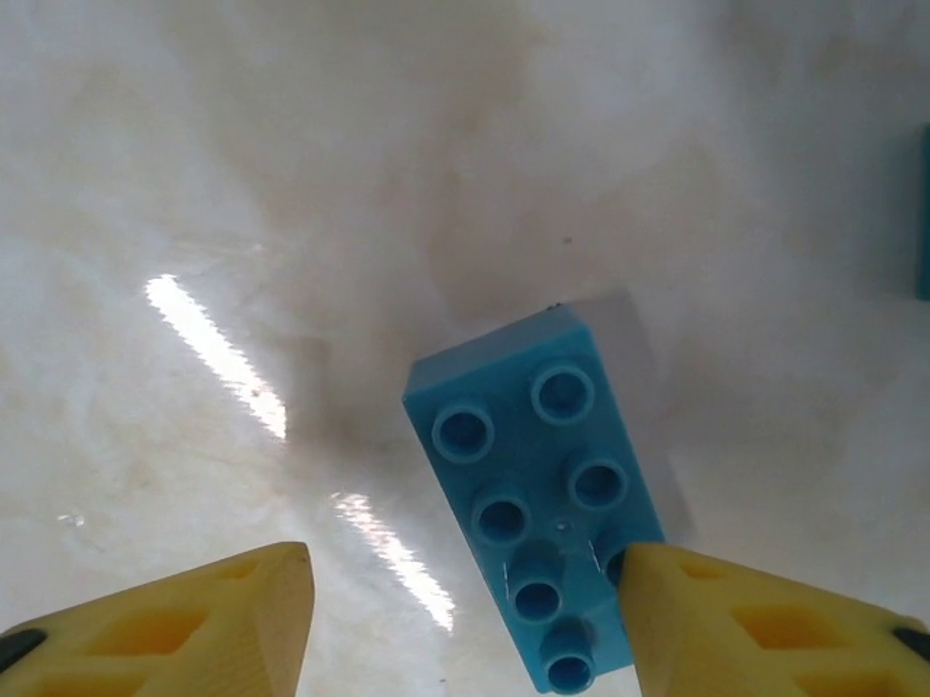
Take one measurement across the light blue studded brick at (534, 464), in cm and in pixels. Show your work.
True size: about 6.5 cm
Edges: (484, 336), (616, 668)
Apparent size = sqrt((616 - 484)^2 + (668 - 336)^2) = 357 px
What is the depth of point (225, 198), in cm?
10.1
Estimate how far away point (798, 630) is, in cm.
7.0
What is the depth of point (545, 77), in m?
0.10
